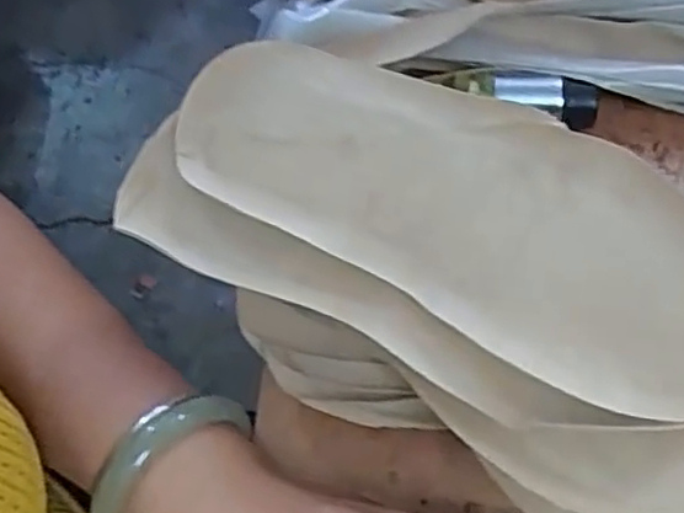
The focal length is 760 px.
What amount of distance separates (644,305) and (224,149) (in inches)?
7.09

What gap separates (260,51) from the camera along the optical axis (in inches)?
13.03

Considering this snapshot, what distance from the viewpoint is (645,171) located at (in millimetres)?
278

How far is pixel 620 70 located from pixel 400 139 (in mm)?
159

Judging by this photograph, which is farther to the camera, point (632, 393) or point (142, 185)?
point (142, 185)

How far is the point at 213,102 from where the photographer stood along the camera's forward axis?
329mm

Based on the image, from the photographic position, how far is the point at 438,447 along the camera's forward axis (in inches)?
13.26

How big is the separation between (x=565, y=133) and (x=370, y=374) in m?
0.13

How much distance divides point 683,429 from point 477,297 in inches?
3.46

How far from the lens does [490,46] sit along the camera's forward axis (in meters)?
0.40

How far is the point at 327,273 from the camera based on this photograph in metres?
0.30

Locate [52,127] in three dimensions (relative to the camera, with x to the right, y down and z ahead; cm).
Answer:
(-46.3, -21.7, 134.6)

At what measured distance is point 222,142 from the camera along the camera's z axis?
0.33 m

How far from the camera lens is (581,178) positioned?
0.28 meters

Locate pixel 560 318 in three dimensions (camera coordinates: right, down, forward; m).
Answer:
(0.081, 0.023, 0.271)

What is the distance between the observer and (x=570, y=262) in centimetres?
27.4

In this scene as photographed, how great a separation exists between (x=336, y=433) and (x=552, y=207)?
0.462ft

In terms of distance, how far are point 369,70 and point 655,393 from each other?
17.3 centimetres

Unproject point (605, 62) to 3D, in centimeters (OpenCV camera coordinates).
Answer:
(14.4, -10.6, 39.1)
